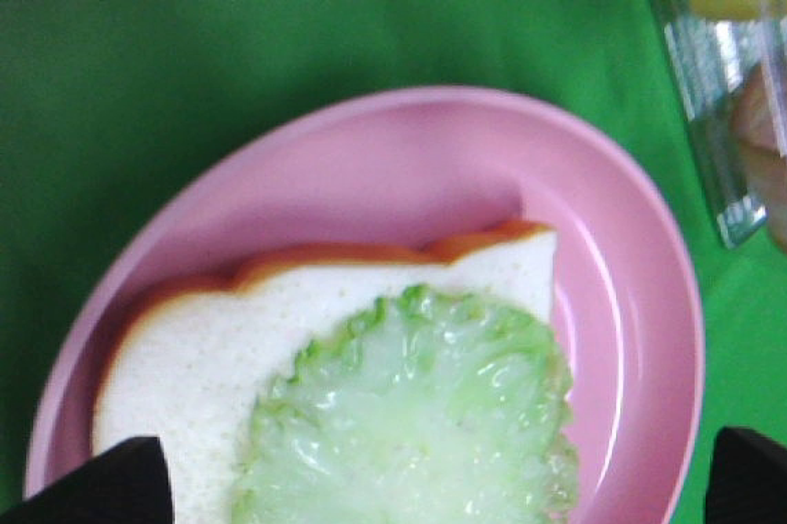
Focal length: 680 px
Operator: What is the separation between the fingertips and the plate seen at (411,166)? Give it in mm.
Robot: 100
